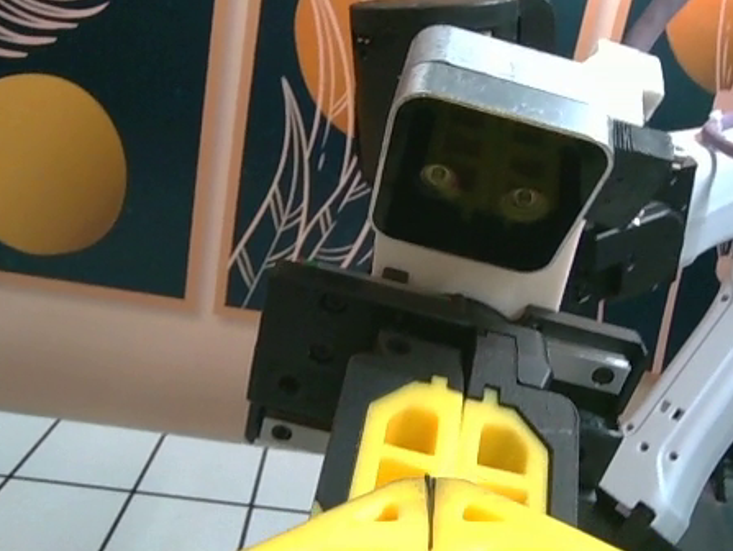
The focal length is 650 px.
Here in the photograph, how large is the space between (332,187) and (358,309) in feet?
1.728

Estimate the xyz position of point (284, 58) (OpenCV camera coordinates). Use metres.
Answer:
(-0.078, -0.210, 0.635)

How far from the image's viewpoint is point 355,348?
16.2 centimetres

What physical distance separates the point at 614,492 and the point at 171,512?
0.358 m

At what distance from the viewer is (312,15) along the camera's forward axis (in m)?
0.622

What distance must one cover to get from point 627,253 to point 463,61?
0.156 meters

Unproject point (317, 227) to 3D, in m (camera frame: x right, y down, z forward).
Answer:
(-0.050, -0.051, 0.685)

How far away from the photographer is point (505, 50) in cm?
12.1

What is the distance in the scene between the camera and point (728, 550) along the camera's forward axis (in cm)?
61.0

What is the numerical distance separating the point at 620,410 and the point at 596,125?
92mm

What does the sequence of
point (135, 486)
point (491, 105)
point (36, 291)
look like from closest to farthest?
1. point (491, 105)
2. point (135, 486)
3. point (36, 291)

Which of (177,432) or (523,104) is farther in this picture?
(177,432)

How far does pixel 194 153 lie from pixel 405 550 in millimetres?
636

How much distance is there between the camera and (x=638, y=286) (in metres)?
0.256

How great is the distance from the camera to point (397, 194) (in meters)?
0.133

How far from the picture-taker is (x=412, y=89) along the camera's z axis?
11.3cm

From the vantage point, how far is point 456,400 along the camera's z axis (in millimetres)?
138

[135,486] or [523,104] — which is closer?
[523,104]

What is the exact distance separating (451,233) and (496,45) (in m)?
0.040

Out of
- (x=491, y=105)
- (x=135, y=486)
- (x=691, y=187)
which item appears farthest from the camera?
(x=135, y=486)

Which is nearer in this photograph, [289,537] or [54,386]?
[289,537]

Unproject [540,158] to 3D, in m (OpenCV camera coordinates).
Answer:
(0.032, -0.022, 0.117)

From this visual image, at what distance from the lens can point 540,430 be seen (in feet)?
0.444
